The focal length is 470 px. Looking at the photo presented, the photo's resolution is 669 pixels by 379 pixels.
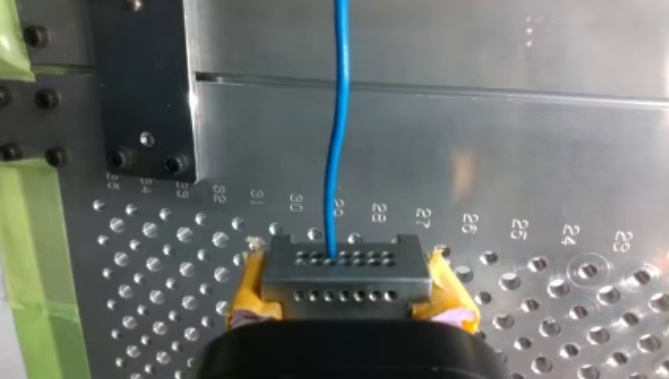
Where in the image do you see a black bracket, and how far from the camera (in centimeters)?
(145, 95), 22.3 centimeters

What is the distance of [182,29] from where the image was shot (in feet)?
0.682

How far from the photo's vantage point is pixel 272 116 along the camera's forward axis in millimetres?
214

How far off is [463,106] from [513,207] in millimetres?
48

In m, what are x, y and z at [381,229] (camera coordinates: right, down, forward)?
(0.021, 0.012, 0.218)

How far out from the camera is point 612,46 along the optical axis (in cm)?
17.3

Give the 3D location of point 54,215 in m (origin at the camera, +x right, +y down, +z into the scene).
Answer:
(-0.157, 0.007, 0.265)

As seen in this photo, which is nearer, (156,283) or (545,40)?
(545,40)

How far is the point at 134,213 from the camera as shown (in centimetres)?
25.1

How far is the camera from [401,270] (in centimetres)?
11.0

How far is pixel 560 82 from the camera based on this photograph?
181 mm

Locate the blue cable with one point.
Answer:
(340, 119)

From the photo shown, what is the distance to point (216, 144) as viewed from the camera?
8.89 inches

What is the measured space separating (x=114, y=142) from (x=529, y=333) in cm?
21.7

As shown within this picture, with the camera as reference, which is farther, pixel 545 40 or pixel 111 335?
pixel 111 335

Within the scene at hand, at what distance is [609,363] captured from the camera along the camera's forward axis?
0.211 metres

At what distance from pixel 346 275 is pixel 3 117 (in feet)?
0.779

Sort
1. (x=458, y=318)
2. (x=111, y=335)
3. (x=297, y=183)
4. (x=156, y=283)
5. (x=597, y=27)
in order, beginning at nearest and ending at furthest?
1. (x=458, y=318)
2. (x=597, y=27)
3. (x=297, y=183)
4. (x=156, y=283)
5. (x=111, y=335)

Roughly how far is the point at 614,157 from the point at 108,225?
244 millimetres
